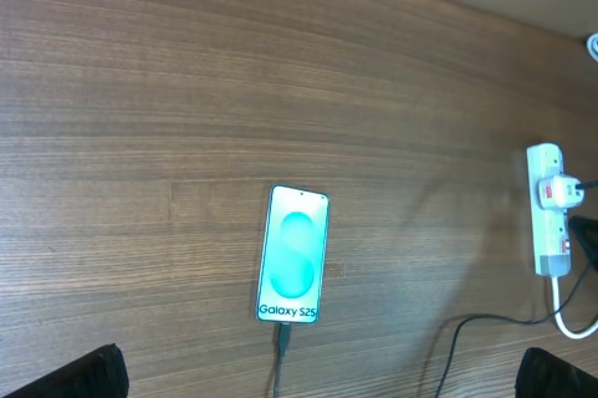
the phone measured length ... 14.3 centimeters
object width the phone ... 6.9 centimeters
